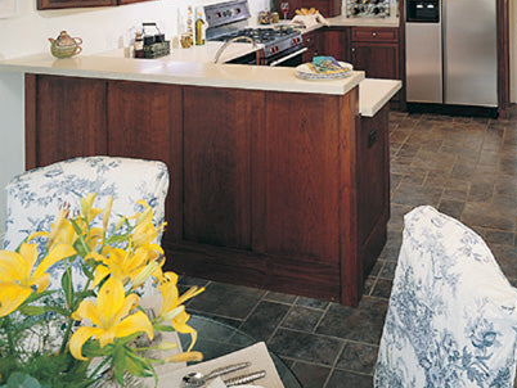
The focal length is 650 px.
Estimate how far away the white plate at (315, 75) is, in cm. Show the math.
Edges: (294, 72), (353, 70)
Real size ≈ 27.9 cm
Size in pixels = √((353 - 294)² + (72 - 70)²) = 59 px
Distance = focal length · real size / size in pixels = 650 · 27.9 / 59 = 307.4 cm
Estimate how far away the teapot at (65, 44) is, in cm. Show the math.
Edges: (49, 42), (82, 42)
Real size ≈ 19.2 cm
Size in pixels = 82 - 49 = 33 px
Distance = focal length · real size / size in pixels = 650 · 19.2 / 33 = 378.2 cm
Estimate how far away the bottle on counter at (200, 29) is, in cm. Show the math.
Edges: (200, 10), (200, 45)
Real size ≈ 29.9 cm
Size in pixels = 45 - 10 = 35 px
Distance = focal length · real size / size in pixels = 650 · 29.9 / 35 = 555.3 cm
